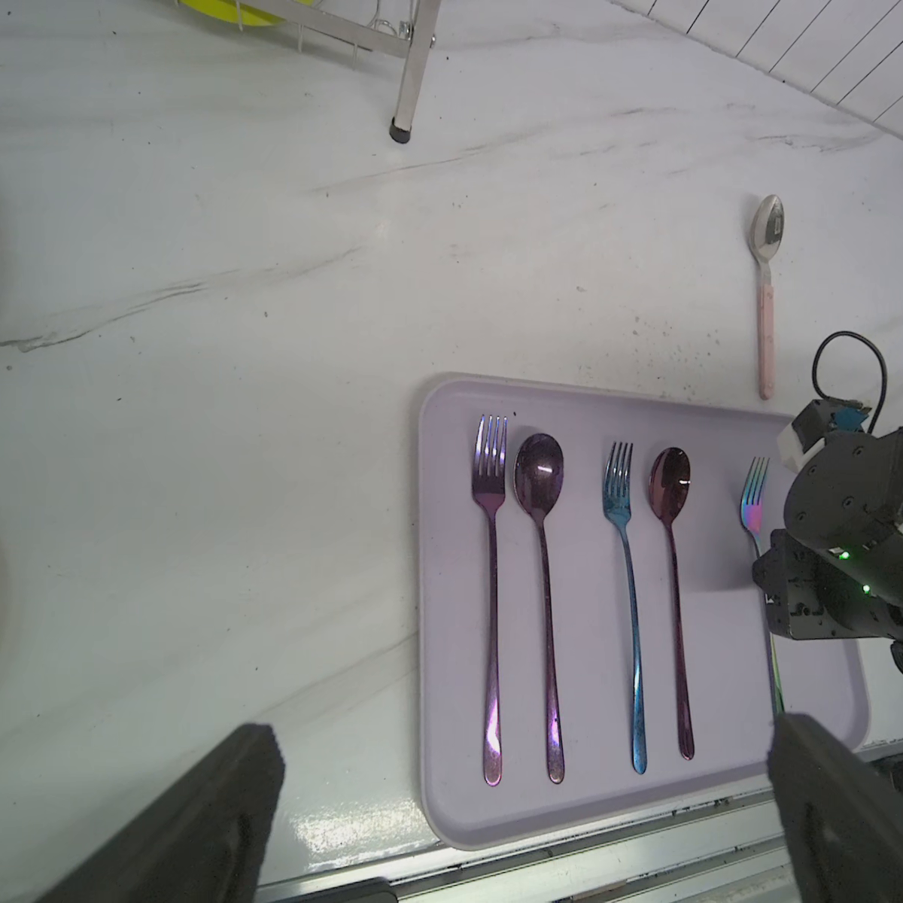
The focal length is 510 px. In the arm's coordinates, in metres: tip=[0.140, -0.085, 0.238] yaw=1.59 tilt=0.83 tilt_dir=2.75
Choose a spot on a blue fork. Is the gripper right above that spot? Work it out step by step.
Blue fork: pixel (619, 484)
Spot straight below the gripper: (337, 645)
Gap right in the picture: about 0.200 m
Gap up in the picture: about 0.104 m
Picture right, in the arm's axes = (cos(yaw), sin(yaw)) = (cos(1.59), sin(1.59)) = (-0.019, 1.000)
Picture up, in the arm's axes = (-sin(yaw), cos(yaw)) = (-1.000, -0.019)
Move = gap right * picture right + gap up * picture up = 0.200 * (-0.019, 1.000) + 0.104 * (-1.000, -0.019) = (-0.108, 0.198) m
New position = tip + move = (0.140, -0.085) + (-0.108, 0.198) = (0.032, 0.113) m
Length of the move = sqrt((-0.108)^2 + 0.198^2) = 0.226 m
Lined up (within 0.02 m)? 0.226 >= 0.02, so no
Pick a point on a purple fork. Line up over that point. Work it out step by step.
Purple fork: pixel (491, 548)
Spot straight below the gripper: (337, 645)
Gap right in the picture: about 0.094 m
Gap up in the picture: about 0.055 m
Picture right, in the arm's axes = (cos(yaw), sin(yaw)) = (cos(1.59), sin(1.59)) = (-0.019, 1.000)
Picture up, in the arm's axes = (-sin(yaw), cos(yaw)) = (-1.000, -0.019)
Move = gap right * picture right + gap up * picture up = 0.094 * (-0.019, 1.000) + 0.055 * (-1.000, -0.019) = (-0.057, 0.093) m
New position = tip + move = (0.140, -0.085) + (-0.057, 0.093) = (0.083, 0.008) m
Length of the move = sqrt((-0.057)^2 + 0.093^2) = 0.109 m
Already lined up (within 0.02 m)? 0.109 >= 0.02, so no
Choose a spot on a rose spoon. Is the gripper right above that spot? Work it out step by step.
Rose spoon: pixel (670, 480)
Spot straight below the gripper: (337, 645)
Gap right in the picture: about 0.235 m
Gap up in the picture: about 0.107 m
Picture right, in the arm's axes = (cos(yaw), sin(yaw)) = (cos(1.59), sin(1.59)) = (-0.019, 1.000)
Picture up, in the arm's axes = (-sin(yaw), cos(yaw)) = (-1.000, -0.019)
Move = gap right * picture right + gap up * picture up = 0.235 * (-0.019, 1.000) + 0.107 * (-1.000, -0.019) = (-0.111, 0.233) m
New position = tip + move = (0.140, -0.085) + (-0.111, 0.233) = (0.029, 0.148) m
Length of the move = sqrt((-0.111)^2 + 0.233^2) = 0.258 m
Lined up (within 0.02 m)? 0.258 >= 0.02, so no
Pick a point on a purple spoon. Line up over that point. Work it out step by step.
Purple spoon: pixel (538, 476)
Spot straight below the gripper: (337, 645)
Gap right in the picture: about 0.123 m
Gap up in the picture: about 0.101 m
Picture right, in the arm's axes = (cos(yaw), sin(yaw)) = (cos(1.59), sin(1.59)) = (-0.019, 1.000)
Picture up, in the arm's axes = (-sin(yaw), cos(yaw)) = (-1.000, -0.019)
Move = gap right * picture right + gap up * picture up = 0.123 * (-0.019, 1.000) + 0.101 * (-1.000, -0.019) = (-0.103, 0.121) m
New position = tip + move = (0.140, -0.085) + (-0.103, 0.121) = (0.037, 0.036) m
Length of the move = sqrt((-0.103)^2 + 0.121^2) = 0.159 m
Already lined up (within 0.02 m)? 0.159 >= 0.02, so no
